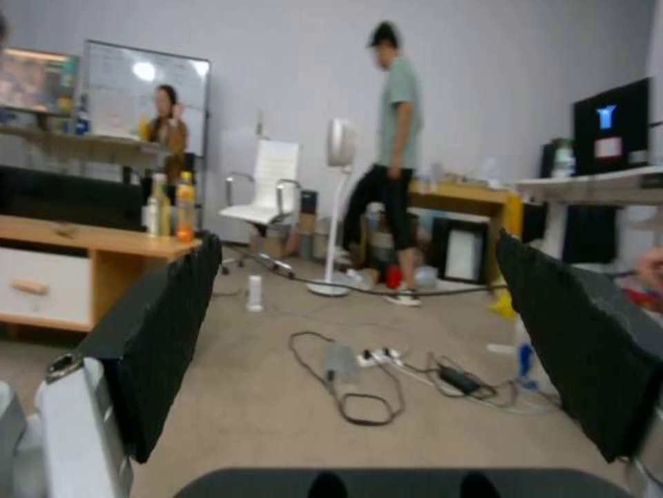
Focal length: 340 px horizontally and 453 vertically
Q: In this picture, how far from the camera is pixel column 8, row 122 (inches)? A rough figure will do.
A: 94 in
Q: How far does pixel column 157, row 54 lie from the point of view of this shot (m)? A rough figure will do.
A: 3.91 m
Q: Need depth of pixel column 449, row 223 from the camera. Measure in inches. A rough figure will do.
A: 125 in
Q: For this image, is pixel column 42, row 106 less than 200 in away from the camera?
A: yep
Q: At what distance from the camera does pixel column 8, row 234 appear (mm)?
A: 1165 mm
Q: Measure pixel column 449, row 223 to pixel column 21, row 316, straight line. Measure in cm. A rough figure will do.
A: 297 cm
